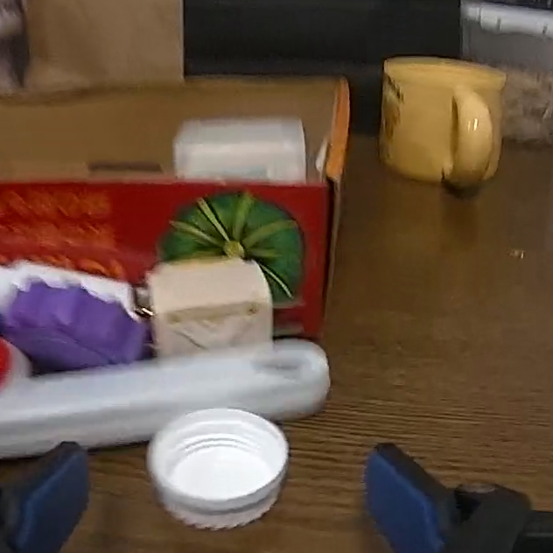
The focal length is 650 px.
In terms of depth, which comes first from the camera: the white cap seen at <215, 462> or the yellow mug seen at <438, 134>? white cap
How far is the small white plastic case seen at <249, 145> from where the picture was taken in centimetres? 42.0
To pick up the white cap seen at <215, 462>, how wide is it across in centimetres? 4.1
